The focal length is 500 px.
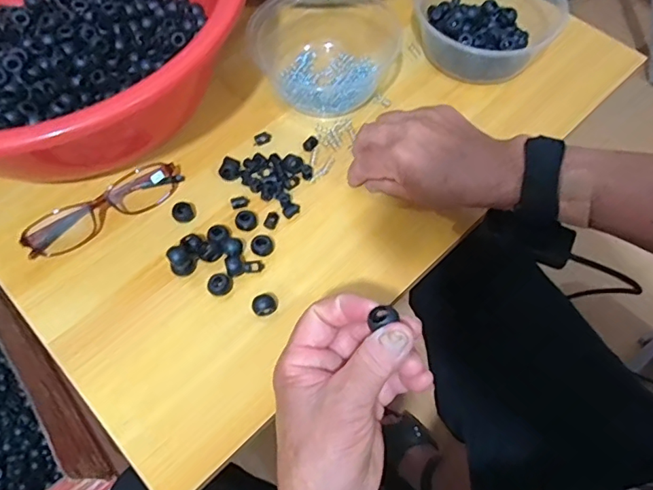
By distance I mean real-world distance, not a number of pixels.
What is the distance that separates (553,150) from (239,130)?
27.3cm

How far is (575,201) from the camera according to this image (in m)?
0.335

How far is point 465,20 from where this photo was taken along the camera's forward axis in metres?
0.504

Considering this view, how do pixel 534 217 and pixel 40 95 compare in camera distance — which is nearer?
pixel 534 217

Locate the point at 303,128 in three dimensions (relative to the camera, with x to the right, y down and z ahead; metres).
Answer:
(-0.021, -0.108, 0.473)

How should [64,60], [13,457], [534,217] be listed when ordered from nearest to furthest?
[534,217]
[64,60]
[13,457]

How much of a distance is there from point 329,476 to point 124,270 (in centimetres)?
24.6

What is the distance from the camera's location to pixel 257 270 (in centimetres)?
40.6

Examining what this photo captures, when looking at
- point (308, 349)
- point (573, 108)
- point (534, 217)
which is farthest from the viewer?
point (573, 108)

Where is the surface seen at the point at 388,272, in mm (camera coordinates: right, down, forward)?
(50, 22, 404)

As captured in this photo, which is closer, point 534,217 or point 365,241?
point 534,217

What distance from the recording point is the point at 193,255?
0.408 meters

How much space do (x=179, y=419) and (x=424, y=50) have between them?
41.2 centimetres

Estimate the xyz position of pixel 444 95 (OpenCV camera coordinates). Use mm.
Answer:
(119, -151, 508)

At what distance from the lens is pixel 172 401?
36.1 cm

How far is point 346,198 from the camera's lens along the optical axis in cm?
43.9

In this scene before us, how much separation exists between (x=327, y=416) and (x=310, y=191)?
227 millimetres

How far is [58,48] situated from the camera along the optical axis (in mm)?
473

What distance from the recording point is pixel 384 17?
53.4 cm

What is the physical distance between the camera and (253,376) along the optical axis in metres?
0.372

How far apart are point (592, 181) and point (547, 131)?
236mm

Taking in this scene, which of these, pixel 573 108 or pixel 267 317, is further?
pixel 573 108

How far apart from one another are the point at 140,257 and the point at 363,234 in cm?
18.4
